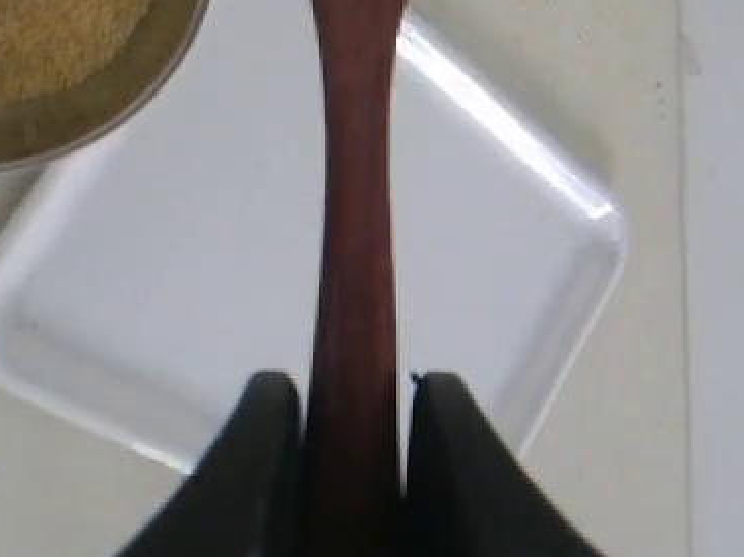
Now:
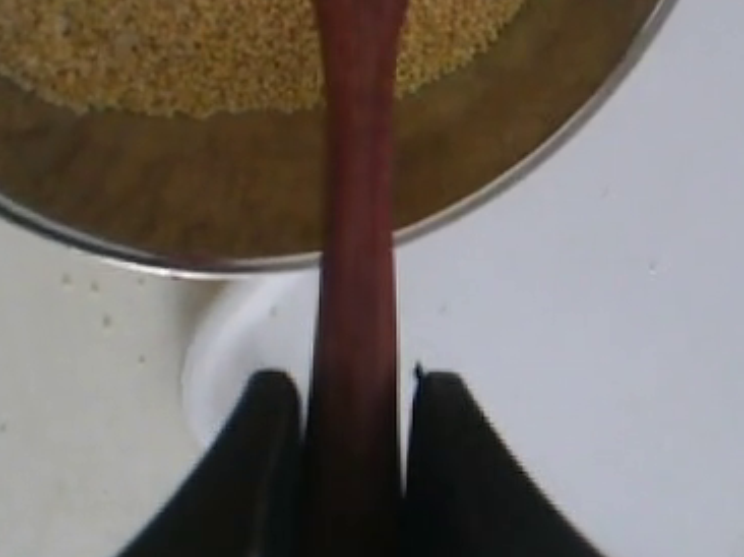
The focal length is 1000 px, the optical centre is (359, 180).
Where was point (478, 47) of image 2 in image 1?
[116, 49]
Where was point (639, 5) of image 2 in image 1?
[191, 5]
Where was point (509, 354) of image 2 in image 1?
[219, 298]
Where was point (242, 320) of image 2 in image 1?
[4, 283]
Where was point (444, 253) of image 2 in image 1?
[150, 223]
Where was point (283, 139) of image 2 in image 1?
out of view
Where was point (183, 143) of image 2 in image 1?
out of view
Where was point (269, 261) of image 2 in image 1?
out of view
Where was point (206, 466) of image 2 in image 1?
on the gripper
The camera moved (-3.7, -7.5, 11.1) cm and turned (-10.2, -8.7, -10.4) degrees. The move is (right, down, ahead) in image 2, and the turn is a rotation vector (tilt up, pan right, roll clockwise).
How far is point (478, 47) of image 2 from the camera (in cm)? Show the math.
Same point in image 1: (116, 49)
Lens distortion: small
With the camera's turn undone = (116, 49) rotated by (10.2, 8.7, 10.4) degrees = (309, -162)
Disparity in y = -162 - 47 = -209 px
Pixels from centre = -162 - 180 = -342 px
Depth = (focal length * move down - pixels from centre * move ahead) / disparity = (1000 * (-7.5) - (-342) * 11.1) / (-209) = (-7500 - (-3796.2)) / (-209) = -3703.8 / (-209) = 17.7 cm
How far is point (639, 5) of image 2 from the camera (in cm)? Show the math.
Same point in image 1: (191, 5)
Lens distortion: small
With the camera's turn undone = (191, 5) rotated by (10.2, 8.7, 10.4) degrees = (392, -198)
Disparity in x = 392 - 639 = -247 px
Pixels from centre = 392 - 359 = 33 px
Depth = (focal length * move right - pixels from centre * move ahead) / disparity = (1000 * (-3.7) - 33 * 11.1) / (-247) = (-3700 - 366.3) / (-247) = -4066.3 / (-247) = 16.5 cm
